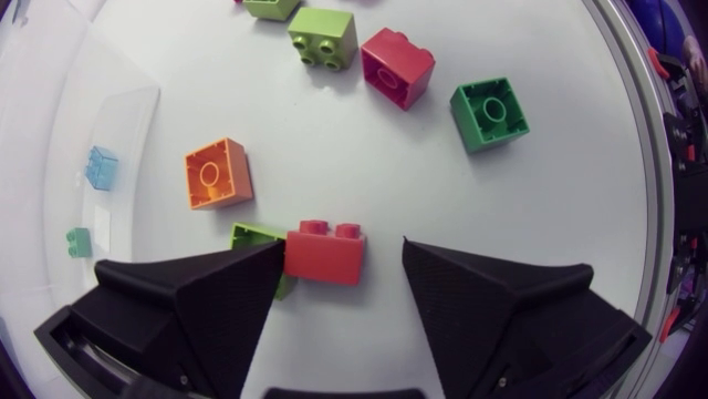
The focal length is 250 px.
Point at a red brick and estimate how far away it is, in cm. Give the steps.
Position in the image: (324, 254)
Opposite edges: (286, 247), (361, 255)
Size in the image = sqrt((361 - 286)**2 + (255 - 247)**2) = 75 px
Physical size ~ 3.1 cm
Depth = focal length * physical size / size in the image = 250 * 3.1 / 75 = 10.3 cm
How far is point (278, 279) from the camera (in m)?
0.094
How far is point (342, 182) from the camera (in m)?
0.131
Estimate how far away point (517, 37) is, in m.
0.128
